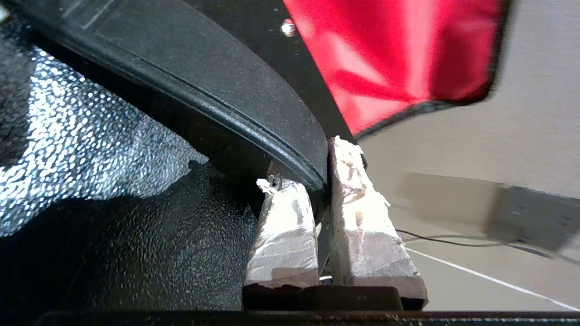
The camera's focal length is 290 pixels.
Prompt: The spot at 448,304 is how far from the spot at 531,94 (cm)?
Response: A straight line from the spot at 531,94 to the spot at 448,304 would be 59.5 cm long.

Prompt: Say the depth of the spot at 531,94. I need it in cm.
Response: The spot at 531,94 has a depth from the camera of 24.4 cm.

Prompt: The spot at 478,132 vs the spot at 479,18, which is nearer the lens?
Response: Between the spot at 478,132 and the spot at 479,18, the lens is nearest to the spot at 479,18.

